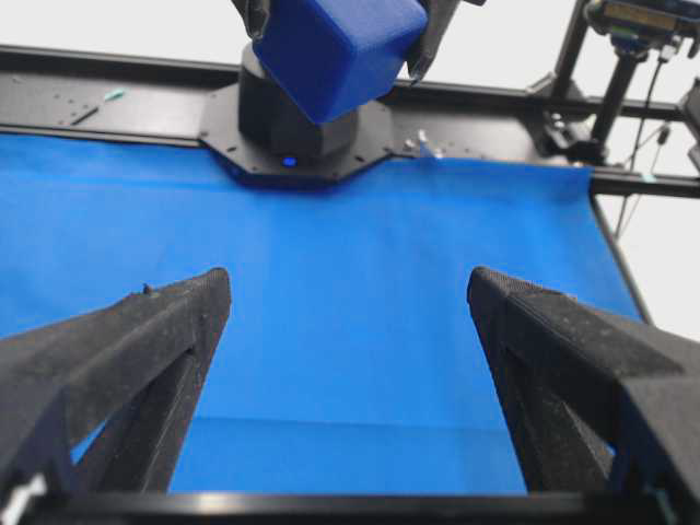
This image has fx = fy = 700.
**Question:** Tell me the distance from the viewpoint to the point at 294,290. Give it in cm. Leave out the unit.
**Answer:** 57.8

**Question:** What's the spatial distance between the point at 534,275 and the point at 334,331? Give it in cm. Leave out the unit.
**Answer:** 19.8

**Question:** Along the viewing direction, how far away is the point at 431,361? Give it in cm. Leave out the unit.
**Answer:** 53.5

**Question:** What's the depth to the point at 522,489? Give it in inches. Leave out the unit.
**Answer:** 18.1

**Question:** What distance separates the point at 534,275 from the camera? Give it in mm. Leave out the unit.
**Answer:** 623

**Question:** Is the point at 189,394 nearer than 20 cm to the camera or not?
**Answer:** yes

